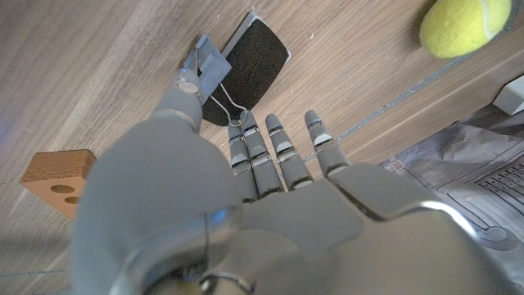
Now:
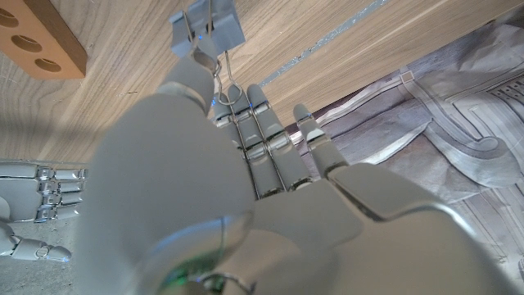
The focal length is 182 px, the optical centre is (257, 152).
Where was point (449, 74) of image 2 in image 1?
[435, 163]
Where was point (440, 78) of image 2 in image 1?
[428, 167]
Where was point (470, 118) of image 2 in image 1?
[469, 207]
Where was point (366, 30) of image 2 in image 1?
[351, 142]
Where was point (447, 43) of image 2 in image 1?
[424, 138]
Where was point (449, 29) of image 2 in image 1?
[422, 131]
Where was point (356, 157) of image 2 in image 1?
hidden
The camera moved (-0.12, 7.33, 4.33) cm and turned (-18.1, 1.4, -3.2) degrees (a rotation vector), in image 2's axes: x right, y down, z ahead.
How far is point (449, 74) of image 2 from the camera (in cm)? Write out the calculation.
In image 1: (435, 163)
Lens distortion: small, but non-square pixels can throw off triangulation
Depth ≈ 44.4 cm
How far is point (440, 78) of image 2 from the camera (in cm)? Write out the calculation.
In image 1: (428, 167)
Lens distortion: small, but non-square pixels can throw off triangulation
Depth ≈ 44.9 cm
